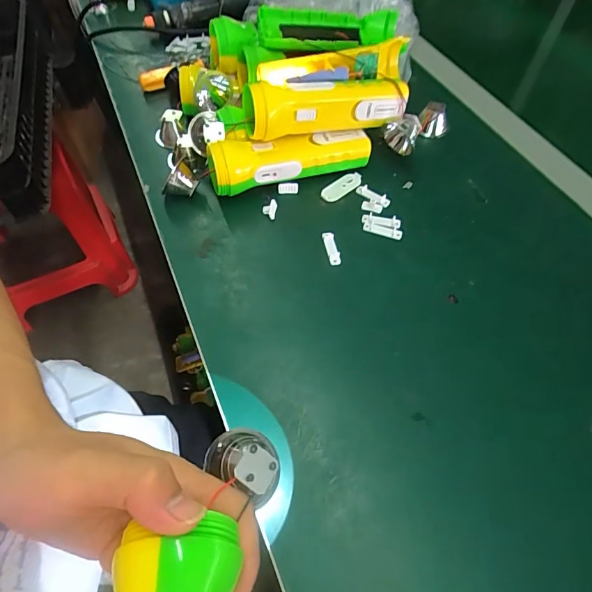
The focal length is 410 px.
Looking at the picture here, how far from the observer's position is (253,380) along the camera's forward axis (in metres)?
0.319

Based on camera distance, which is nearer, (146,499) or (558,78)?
(146,499)

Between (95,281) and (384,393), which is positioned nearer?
(384,393)

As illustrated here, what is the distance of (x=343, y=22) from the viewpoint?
0.470 metres

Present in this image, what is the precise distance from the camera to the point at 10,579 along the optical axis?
0.244 m

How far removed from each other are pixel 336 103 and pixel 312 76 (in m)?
0.038

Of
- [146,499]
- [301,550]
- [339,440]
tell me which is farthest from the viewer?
[339,440]

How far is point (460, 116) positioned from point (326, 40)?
178mm

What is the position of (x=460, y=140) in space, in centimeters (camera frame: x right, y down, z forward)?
(19.0, -18.0, 48.0)

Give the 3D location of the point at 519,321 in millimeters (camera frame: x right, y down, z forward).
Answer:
(186, 21, 345)

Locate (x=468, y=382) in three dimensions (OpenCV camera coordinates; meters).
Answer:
(0.130, 0.065, 0.312)

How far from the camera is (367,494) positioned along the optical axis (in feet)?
0.903

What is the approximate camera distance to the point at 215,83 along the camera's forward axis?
44.1 centimetres

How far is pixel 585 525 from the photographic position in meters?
0.263

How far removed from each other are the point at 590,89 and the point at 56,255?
1830 millimetres

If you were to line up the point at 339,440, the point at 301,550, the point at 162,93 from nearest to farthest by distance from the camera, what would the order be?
the point at 301,550 < the point at 339,440 < the point at 162,93

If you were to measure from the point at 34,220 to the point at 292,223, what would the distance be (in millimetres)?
1325

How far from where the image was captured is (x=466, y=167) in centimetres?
45.3

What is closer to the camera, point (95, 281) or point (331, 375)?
point (331, 375)

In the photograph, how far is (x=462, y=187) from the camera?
436 mm

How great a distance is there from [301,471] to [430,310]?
0.170m

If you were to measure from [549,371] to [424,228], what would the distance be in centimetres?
17.0

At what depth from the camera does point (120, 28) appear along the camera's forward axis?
0.621 meters
